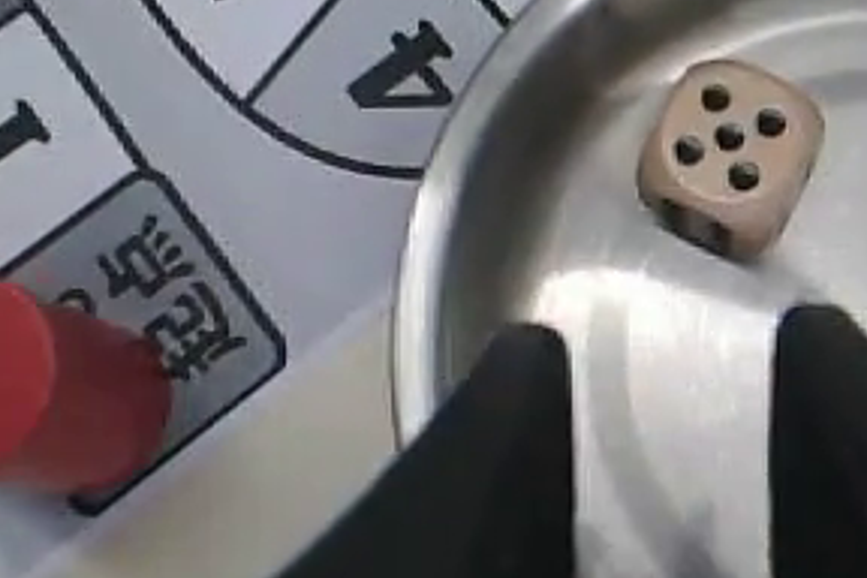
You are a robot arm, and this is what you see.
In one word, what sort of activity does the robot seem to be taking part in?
Gaming
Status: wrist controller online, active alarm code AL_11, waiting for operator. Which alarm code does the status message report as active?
The active alarm code is AL_11.
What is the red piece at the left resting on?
The printed paper sheet
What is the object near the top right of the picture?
It is a light brown die with black dots.
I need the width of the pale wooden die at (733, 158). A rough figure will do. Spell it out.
twenty-nine millimetres
